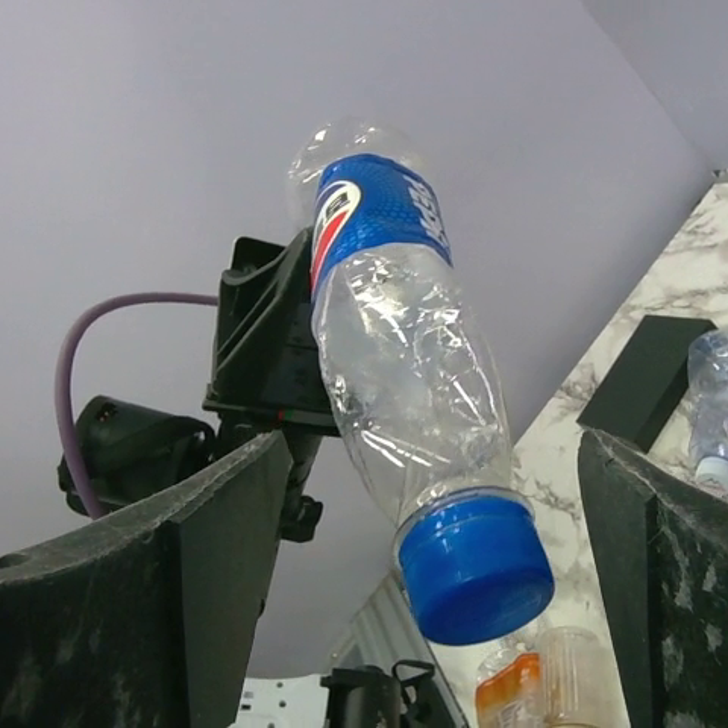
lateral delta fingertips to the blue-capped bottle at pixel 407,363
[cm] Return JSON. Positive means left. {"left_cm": 0.5}
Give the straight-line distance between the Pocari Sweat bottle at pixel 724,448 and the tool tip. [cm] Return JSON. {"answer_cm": 43.0}
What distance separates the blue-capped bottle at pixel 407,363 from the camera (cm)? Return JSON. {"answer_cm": 14.3}
